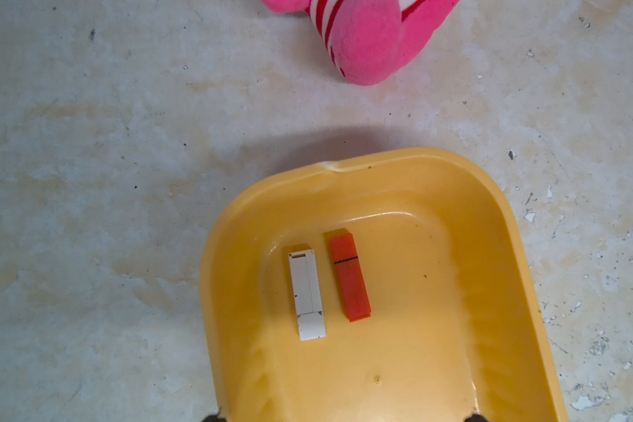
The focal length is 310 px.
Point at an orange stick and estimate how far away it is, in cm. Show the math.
Location: (351, 278)
Edge pixels: (339, 235), (359, 319)
Apparent span = sqrt((359 - 339)**2 + (319 - 235)**2) = 86 px
Real span ~ 5.5 cm
Depth = focal length * real span / apparent span = 310 * 5.5 / 86 = 19.8 cm
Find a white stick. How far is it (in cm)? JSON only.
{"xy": [307, 295], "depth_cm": 20.2}
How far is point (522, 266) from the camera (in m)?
0.158
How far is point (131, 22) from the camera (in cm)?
22.7
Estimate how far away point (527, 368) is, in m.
0.166
